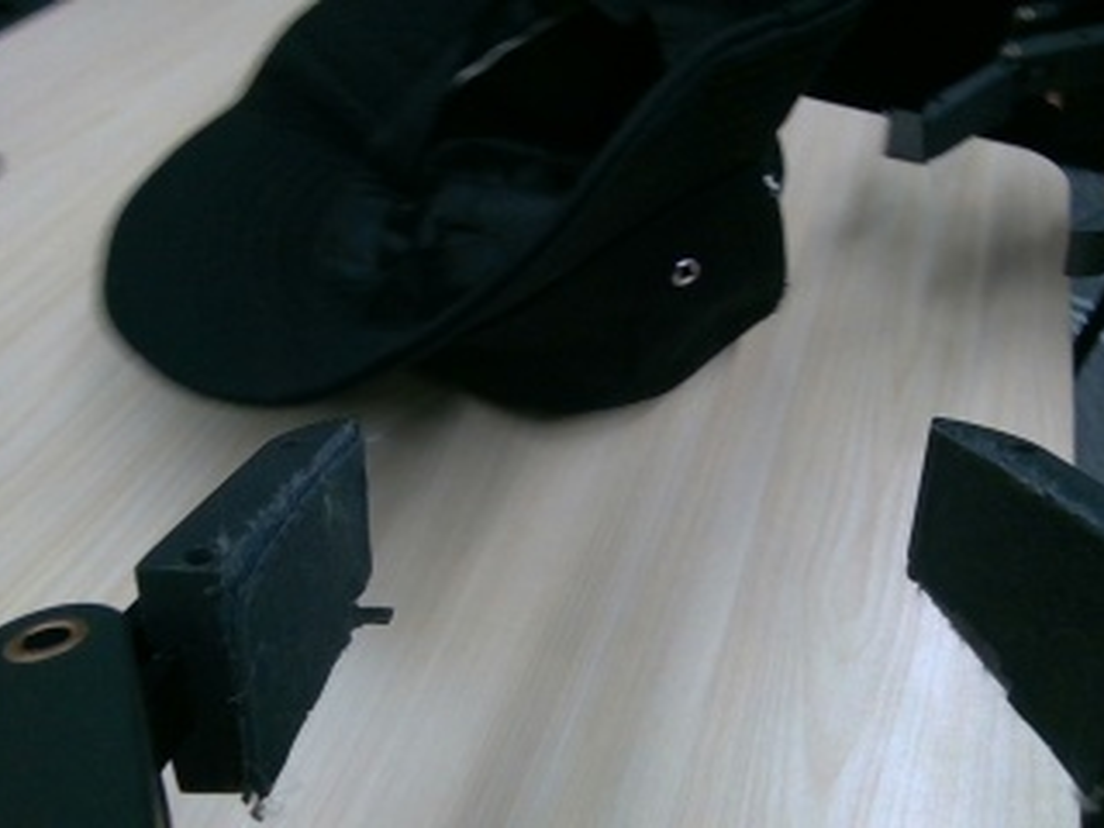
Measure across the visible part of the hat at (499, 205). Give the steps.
Real span ≈ 22.5 cm
Endpoints: (125, 205), (774, 205)
Apparent span = 774 - 125 = 649 px
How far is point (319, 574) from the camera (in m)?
0.08
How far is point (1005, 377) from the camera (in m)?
0.30
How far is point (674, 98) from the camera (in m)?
0.15
